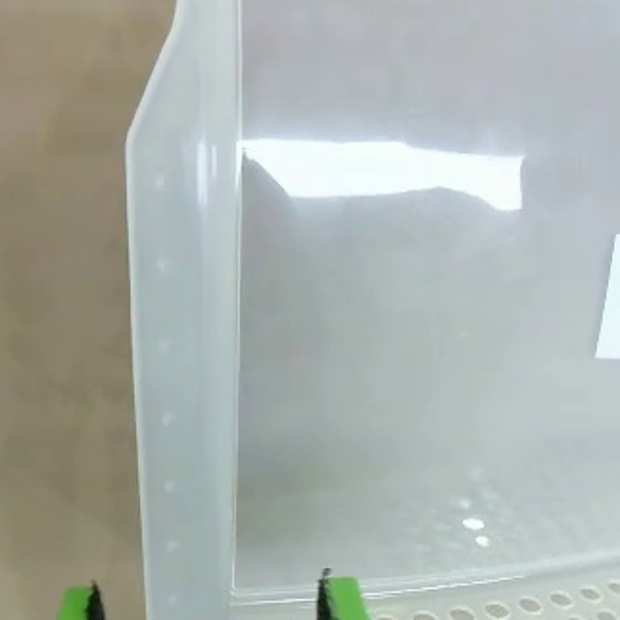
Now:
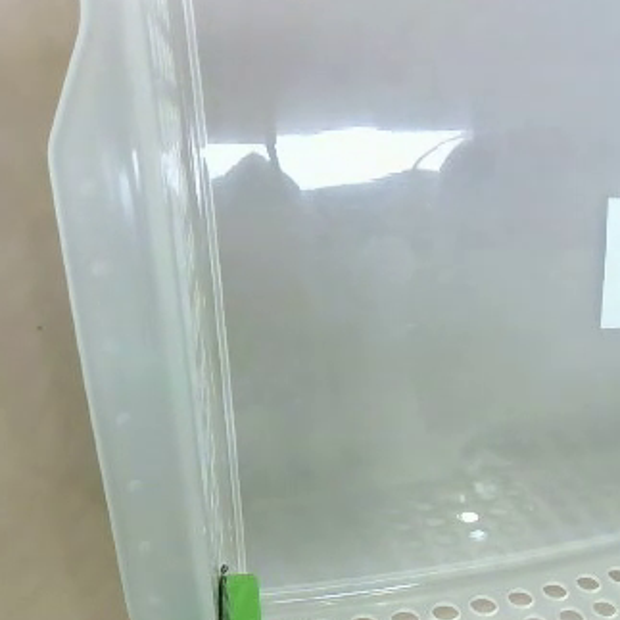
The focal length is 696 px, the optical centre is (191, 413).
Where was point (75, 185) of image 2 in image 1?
moved
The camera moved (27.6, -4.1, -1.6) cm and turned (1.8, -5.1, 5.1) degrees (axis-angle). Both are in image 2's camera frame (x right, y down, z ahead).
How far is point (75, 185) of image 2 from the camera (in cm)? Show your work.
In image 1: it moved, so can't triangulate
Depth by eye ≈ 8.4 cm
